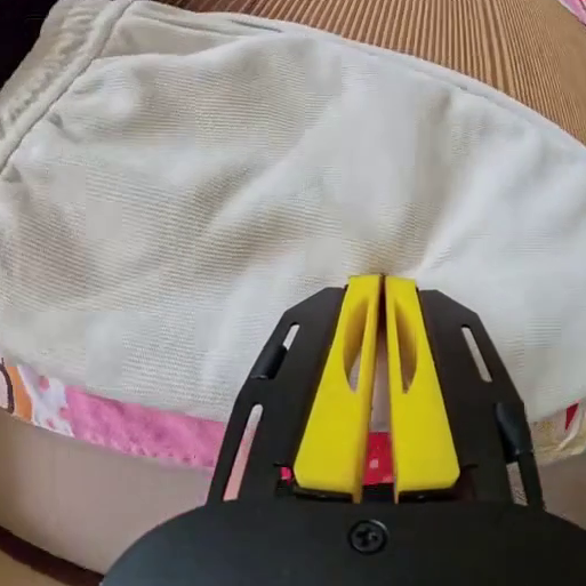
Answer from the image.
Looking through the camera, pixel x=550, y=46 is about 0.354 metres away.
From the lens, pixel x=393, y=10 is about 0.308 metres away.
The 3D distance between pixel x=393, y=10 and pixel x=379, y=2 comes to 0.022 metres.
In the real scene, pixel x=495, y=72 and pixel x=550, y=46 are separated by 0.260 metres, point to point.
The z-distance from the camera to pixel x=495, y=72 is 0.309 metres.
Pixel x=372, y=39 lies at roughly 0.293 metres from the camera.
